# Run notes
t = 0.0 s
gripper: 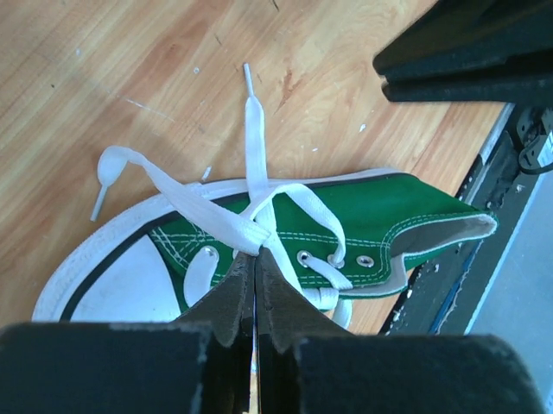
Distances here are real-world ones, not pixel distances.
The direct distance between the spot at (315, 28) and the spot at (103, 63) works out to five inches.
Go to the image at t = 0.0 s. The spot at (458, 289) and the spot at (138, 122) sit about fourteen inches from each other.
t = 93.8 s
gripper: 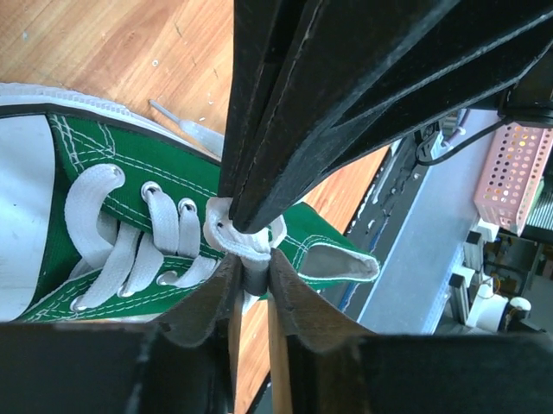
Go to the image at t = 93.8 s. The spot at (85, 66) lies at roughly six inches from the camera.
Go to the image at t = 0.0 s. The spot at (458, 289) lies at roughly fifteen inches from the camera.
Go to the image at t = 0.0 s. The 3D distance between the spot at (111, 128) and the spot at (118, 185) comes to one inch.
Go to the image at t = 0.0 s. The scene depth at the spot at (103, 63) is seven inches.
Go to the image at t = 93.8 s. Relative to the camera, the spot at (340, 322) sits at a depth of three inches.
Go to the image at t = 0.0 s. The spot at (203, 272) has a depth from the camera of six inches.
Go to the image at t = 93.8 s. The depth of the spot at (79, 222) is five inches.
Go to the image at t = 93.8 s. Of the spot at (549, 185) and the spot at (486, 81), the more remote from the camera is the spot at (549, 185).
